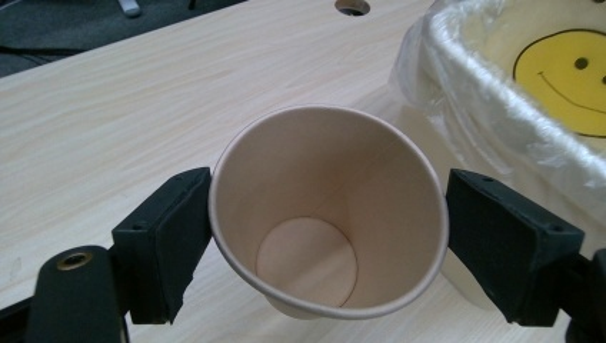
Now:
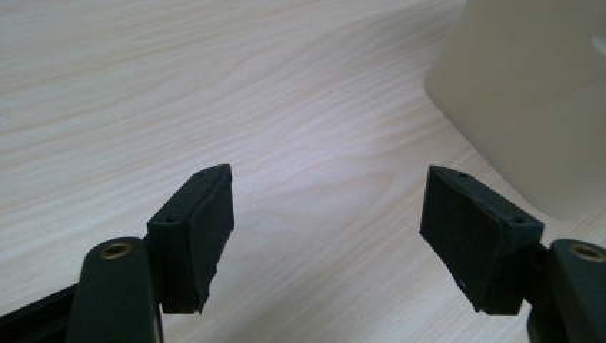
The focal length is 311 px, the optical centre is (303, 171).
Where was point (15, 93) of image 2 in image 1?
[23, 242]
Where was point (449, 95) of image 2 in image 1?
hidden
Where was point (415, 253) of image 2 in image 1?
out of view
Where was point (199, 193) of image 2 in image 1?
on the gripper
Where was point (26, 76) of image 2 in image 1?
[31, 222]
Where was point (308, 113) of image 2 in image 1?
hidden
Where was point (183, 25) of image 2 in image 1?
[160, 149]
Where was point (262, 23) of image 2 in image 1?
[229, 137]
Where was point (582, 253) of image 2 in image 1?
on the gripper
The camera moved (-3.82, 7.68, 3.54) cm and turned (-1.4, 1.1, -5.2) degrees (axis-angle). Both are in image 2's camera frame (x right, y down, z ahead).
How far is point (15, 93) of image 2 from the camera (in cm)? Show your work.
Match in image 1: (23, 242)
Lens distortion: small
With the camera's turn undone = (23, 242) rotated by (1.4, -1.1, 5.2) degrees = (8, 209)
Shift in y = 209 - 93 = 116 px
Pixels from centre = 209 - 171 = 38 px
Depth = (focal length × move down - pixels from centre × move ahead) / shift = (311 × 7.68 - 38 × 3.54) / 116 = (2388.48 - 134.52) / 116 = 2253.96 / 116 = 19.4 cm
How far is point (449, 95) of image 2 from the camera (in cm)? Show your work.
Match in image 1: hidden, so can't triangulate
Depth by eye ≈ 21.7 cm
